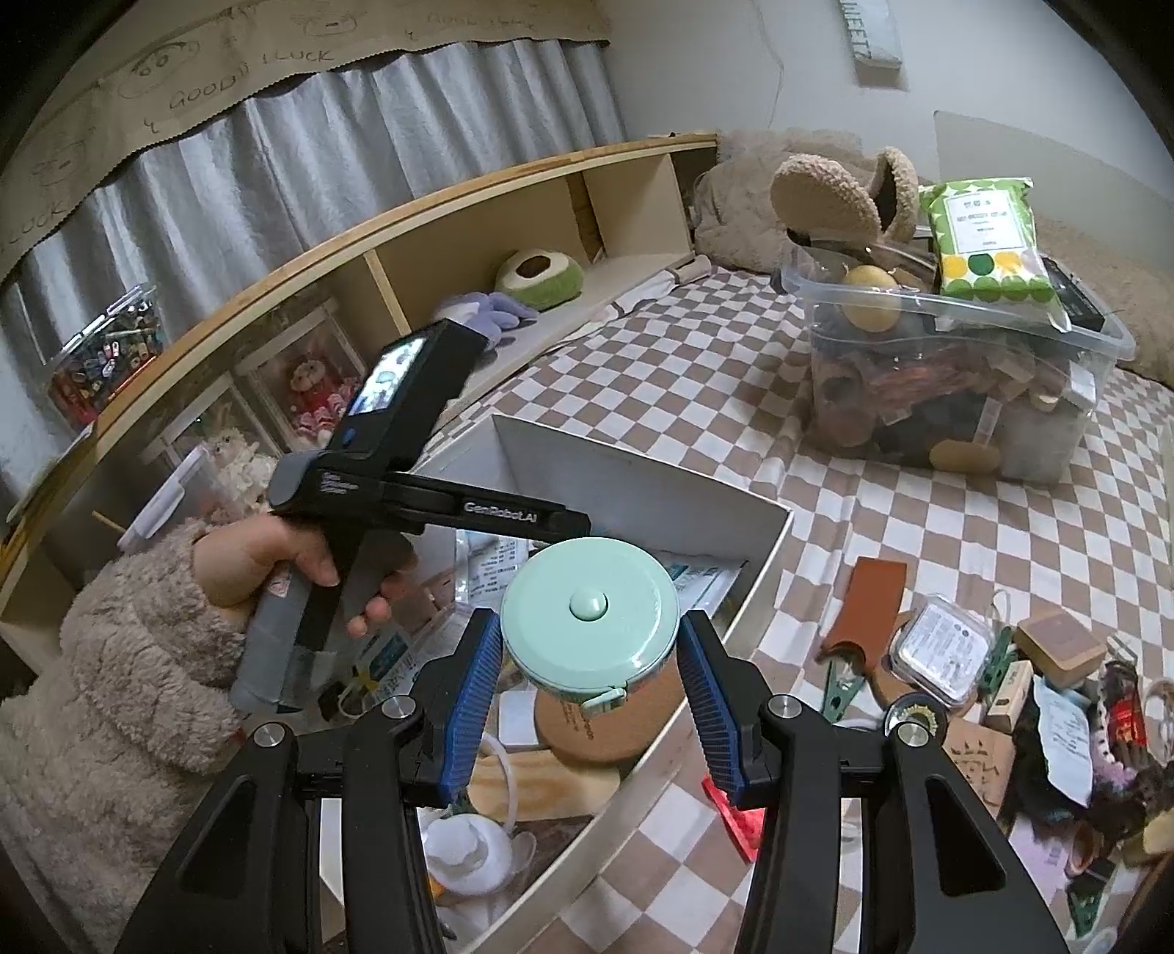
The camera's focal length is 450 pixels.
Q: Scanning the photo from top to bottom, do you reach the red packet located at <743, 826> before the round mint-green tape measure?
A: no
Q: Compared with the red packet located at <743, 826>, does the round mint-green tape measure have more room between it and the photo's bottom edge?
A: yes
